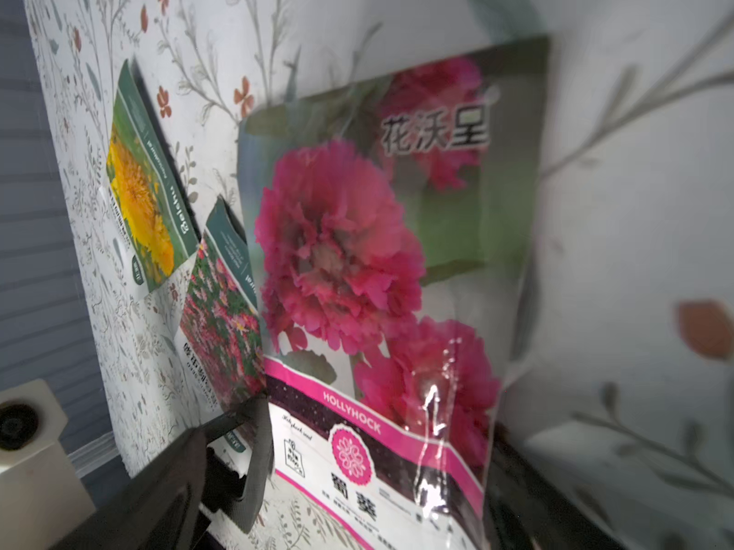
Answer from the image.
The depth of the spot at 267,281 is 5in.
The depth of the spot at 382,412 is 4in.
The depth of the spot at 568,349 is 3in.
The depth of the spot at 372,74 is 4in.
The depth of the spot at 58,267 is 19in.
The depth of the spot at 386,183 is 4in.
